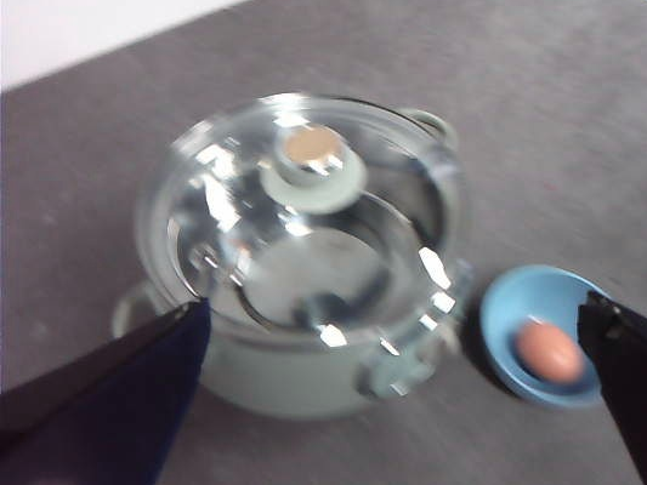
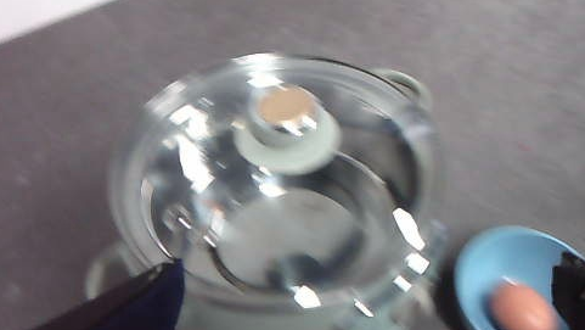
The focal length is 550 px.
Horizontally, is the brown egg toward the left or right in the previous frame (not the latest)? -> right
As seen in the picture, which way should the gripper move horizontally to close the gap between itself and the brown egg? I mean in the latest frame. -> right
